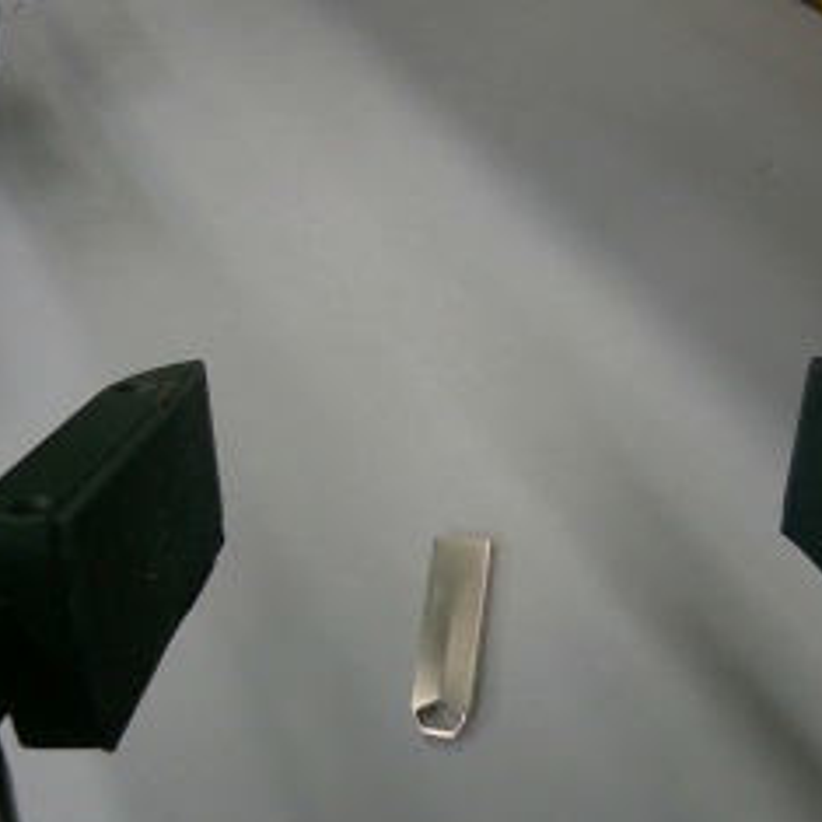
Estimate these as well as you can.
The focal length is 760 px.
### How wide is the thin shiny metal strip near <442, 694>, for grasping purposes?
The thin shiny metal strip near <442, 694>: about 0.012 metres.

### How long would the thin shiny metal strip near <442, 694> be if I held it up to a ruler?
My estimate is 0.038 metres.

